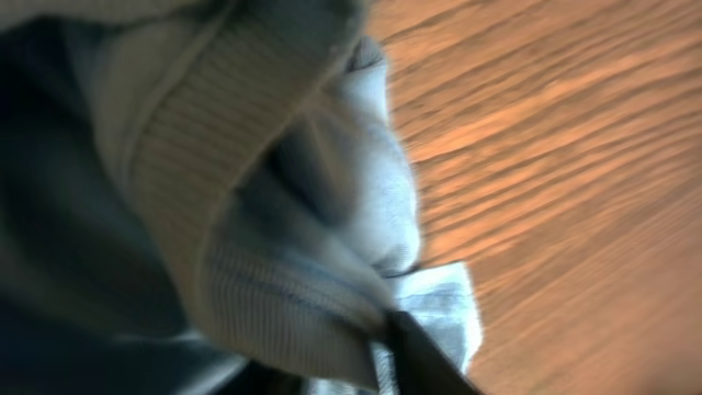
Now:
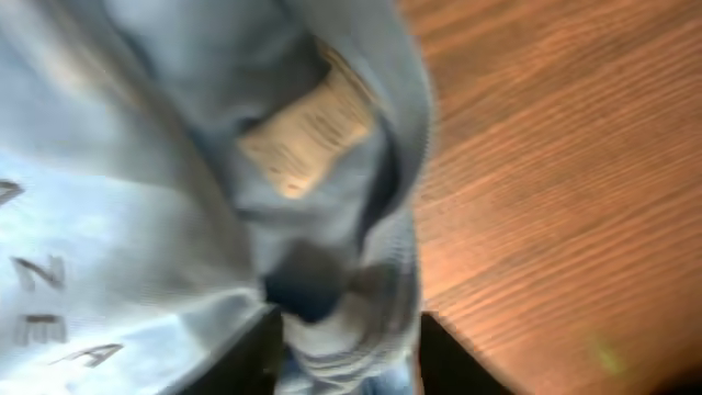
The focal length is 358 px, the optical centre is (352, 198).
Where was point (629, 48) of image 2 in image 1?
[653, 212]
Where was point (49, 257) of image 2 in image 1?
out of view
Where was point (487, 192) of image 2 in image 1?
[535, 334]
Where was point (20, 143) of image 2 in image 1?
out of view
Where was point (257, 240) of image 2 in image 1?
out of view
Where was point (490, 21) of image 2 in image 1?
[570, 201]
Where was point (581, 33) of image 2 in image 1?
[627, 204]
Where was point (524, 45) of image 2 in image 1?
[588, 217]
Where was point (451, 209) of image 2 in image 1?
[505, 354]
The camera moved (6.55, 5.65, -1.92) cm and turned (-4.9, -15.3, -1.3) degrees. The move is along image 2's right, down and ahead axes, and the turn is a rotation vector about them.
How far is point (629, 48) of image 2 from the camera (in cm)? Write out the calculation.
Same point in image 1: (653, 212)
Lens distortion: small
Without the rotation = (653, 212) rotated by (4.9, 15.3, 1.3) degrees = (869, 191)
Disparity in x = 869 - 629 = 240 px
Pixels from centre = 869 - 352 = 517 px
Depth = (focal length · move right - pixels from centre · move ahead) / disparity = (358 · 6.55 - 517 · (-1.92)) / 240 = (2344.9 - (-992.64)) / 240 = 3337.54 / 240 = 13.9 cm
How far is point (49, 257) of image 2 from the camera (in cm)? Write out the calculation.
Same point in image 1: out of view, so can't triangulate
Depth ≈ 11.9 cm
